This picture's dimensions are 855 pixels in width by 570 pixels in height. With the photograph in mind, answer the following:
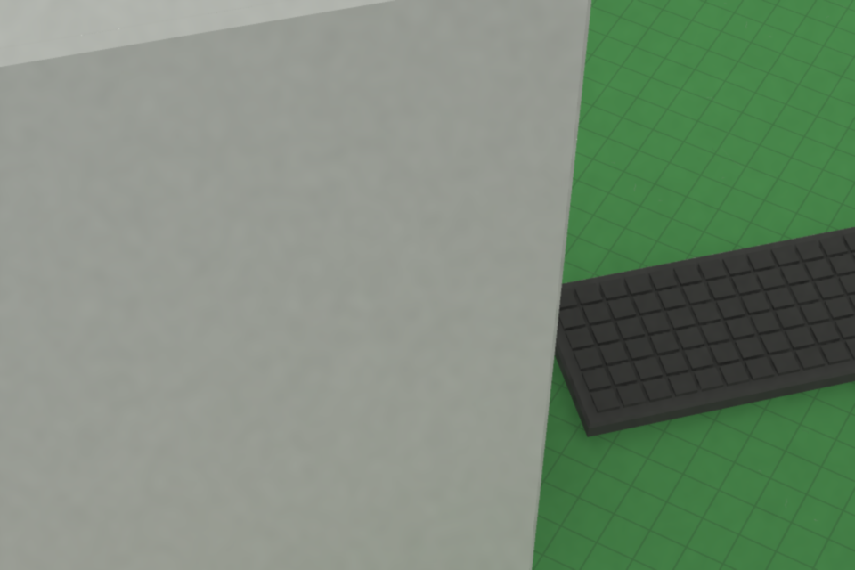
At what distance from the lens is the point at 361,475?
1.011m

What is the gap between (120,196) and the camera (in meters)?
0.825

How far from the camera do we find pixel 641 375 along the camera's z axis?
1447mm

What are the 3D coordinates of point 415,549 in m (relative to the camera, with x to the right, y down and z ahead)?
(-0.006, 0.137, 1.074)

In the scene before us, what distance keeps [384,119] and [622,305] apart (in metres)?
0.679

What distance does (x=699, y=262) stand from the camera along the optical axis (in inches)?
59.91

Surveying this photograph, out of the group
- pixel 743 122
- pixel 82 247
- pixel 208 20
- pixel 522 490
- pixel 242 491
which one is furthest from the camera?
pixel 743 122

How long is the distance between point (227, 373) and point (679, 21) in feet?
2.892

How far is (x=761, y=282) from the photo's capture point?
4.945 feet

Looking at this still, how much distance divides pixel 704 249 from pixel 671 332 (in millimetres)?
102

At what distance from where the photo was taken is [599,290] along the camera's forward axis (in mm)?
1502

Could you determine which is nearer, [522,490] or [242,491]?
[242,491]

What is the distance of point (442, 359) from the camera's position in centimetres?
96.0

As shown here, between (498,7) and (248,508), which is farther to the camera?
(248,508)

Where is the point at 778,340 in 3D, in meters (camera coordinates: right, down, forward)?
(0.249, 0.039, 1.470)

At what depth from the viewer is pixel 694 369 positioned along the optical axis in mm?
1453

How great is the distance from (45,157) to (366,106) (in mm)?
127
